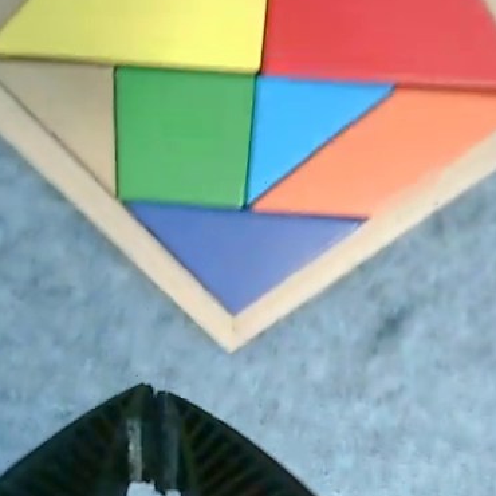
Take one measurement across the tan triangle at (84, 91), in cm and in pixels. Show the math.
Real span ≈ 2.4 cm
Edge pixels: (47, 129), (109, 67)
Apparent span = √((109 − 47)² + (129 − 67)²) = 88 px
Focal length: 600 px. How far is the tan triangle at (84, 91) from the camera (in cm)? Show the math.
Distance = focal length × real span ÷ apparent span = 600 × 2.4 ÷ 88 = 16.4 cm
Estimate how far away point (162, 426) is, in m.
0.116
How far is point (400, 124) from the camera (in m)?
0.156
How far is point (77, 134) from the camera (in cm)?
16.2
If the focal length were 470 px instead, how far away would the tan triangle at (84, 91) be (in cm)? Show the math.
Distance = focal length × real span ÷ apparent span = 470 × 2.4 ÷ 88 = 12.8 cm
